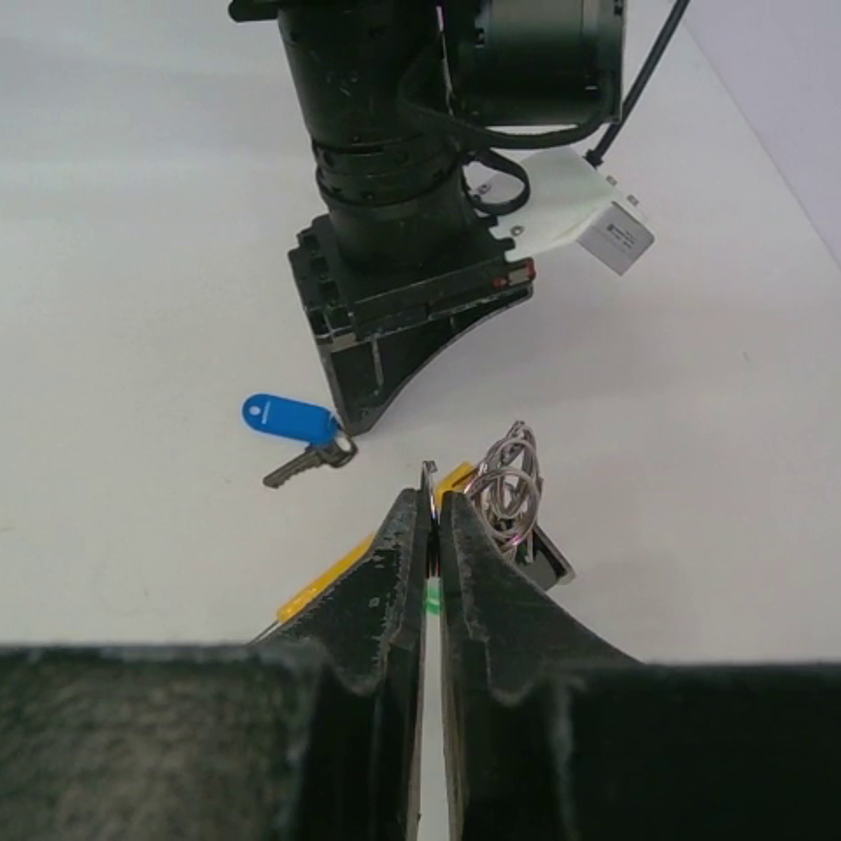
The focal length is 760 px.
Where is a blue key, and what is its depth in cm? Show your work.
Pixel: (279, 416)
Endpoints: (242, 407), (337, 431)
Size in the image = √((337 − 242)² + (431 − 407)²) = 98 px
Physical size ≈ 5.0 cm
Depth = focal length × physical size ÷ size in the image = 760 × 5.0 ÷ 98 = 38.8 cm
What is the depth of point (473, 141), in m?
0.267
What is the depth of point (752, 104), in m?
0.726
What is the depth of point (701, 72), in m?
0.746
